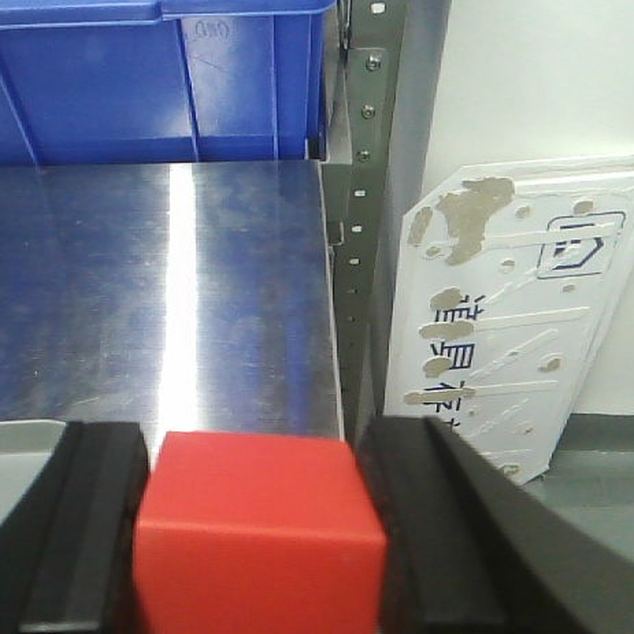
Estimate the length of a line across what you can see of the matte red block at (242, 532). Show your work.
Actual span ≈ 3.2 cm
Endpoints: (134, 532), (385, 532)
Span in the image = 385 − 134 = 251 px
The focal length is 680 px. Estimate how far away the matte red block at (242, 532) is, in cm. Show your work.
Depth = focal length × actual span / span in the image = 680 × 3.2 / 251 = 8.7 cm
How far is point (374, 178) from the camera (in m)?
0.736
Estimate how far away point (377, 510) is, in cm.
9.4
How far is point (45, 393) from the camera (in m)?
0.393
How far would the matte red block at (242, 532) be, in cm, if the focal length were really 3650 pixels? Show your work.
Depth = focal length × actual span / span in the image = 3650 × 3.2 / 251 = 46.5 cm
